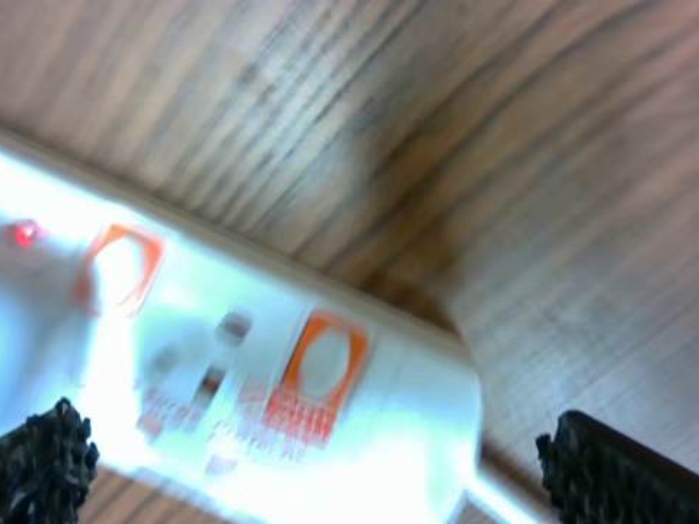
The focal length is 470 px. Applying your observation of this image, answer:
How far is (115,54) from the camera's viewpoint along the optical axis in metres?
0.116

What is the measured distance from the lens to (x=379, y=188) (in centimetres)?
12.3

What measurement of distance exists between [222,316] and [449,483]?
0.069 metres

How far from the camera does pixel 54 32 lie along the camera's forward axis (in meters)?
0.115

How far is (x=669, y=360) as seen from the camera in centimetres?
13.3

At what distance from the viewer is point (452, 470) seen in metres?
0.117

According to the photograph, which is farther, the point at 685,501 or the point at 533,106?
the point at 533,106

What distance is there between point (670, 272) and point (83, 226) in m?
0.147

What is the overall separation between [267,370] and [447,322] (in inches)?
2.05

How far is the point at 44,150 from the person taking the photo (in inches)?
4.67

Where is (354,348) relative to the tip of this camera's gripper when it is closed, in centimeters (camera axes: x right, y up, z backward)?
(0.6, 1.4, -1.9)

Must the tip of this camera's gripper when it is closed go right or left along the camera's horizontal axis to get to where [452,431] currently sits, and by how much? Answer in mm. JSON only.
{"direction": "right", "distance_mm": 29}

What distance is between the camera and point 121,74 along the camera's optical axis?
0.385 feet

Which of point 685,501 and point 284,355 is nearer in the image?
point 685,501

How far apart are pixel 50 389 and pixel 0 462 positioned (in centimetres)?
3.8

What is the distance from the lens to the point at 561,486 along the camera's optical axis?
9.5 centimetres

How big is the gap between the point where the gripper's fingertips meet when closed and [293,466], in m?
0.030

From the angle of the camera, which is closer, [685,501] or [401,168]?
[685,501]

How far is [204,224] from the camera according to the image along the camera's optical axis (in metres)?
0.123

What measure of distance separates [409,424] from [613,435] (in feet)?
0.149

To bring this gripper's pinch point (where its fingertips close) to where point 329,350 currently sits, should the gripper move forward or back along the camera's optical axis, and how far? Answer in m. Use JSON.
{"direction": "forward", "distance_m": 0.018}

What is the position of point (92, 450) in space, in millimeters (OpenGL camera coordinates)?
(-53, -39, -94)

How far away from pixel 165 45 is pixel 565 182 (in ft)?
0.347

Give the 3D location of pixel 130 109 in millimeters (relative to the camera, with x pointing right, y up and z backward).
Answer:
(-57, 40, -120)

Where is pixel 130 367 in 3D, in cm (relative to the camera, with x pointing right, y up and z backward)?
(-5.4, -2.6, -11.3)
